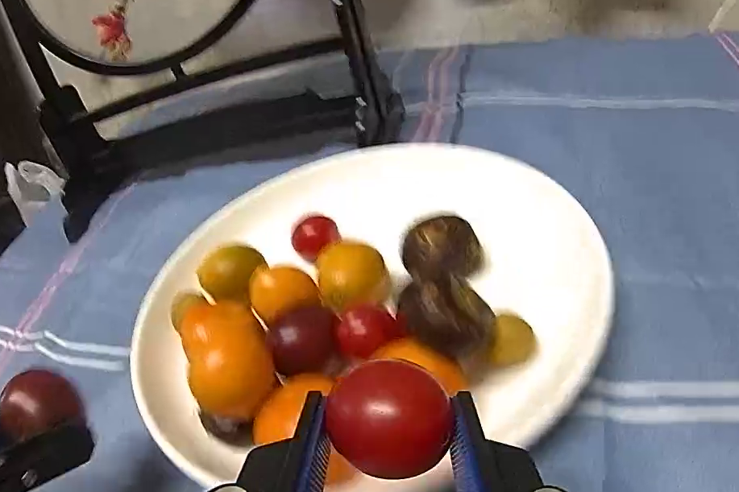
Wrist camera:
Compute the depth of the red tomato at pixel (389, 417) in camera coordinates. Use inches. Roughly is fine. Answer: 4 in
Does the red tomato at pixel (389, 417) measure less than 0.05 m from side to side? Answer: Yes
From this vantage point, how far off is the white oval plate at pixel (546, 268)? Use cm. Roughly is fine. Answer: 25 cm
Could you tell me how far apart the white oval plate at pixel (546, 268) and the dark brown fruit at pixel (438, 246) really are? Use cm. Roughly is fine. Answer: 6 cm
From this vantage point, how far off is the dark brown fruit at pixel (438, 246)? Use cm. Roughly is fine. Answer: 26 cm
